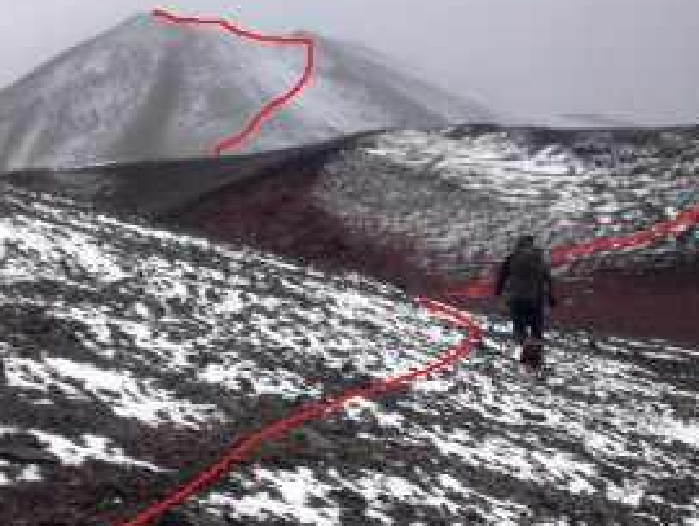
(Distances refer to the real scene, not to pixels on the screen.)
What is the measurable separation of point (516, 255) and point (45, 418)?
1177cm

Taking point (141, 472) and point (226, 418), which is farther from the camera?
point (226, 418)

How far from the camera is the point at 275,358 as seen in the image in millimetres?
15789

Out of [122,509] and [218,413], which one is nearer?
[122,509]

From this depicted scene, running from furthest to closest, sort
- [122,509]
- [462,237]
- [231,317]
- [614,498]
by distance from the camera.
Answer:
[462,237]
[231,317]
[614,498]
[122,509]

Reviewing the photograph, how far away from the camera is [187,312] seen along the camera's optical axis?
17.1 metres

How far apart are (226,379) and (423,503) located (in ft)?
13.7

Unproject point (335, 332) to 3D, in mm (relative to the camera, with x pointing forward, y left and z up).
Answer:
(18805, 302, -1339)

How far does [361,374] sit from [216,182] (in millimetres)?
45978

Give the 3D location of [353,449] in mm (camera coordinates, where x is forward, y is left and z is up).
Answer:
(12235, -29, -2315)

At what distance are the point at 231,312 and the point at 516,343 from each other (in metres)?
7.86

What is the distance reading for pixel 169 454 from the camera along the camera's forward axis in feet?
34.8

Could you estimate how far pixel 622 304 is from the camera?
40.3m

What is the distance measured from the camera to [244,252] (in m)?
28.2

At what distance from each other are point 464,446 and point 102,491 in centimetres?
582

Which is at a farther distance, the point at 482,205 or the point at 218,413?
the point at 482,205

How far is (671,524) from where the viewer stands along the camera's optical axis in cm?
1231

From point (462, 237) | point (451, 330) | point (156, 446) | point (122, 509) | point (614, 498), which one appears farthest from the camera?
point (462, 237)

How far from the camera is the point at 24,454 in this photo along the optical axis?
9.51 m

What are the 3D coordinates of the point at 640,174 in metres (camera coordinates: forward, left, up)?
(53.18, -15.96, 4.93)

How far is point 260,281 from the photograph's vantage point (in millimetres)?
22442

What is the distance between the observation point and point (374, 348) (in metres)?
18.3

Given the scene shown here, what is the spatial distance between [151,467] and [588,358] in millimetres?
15272
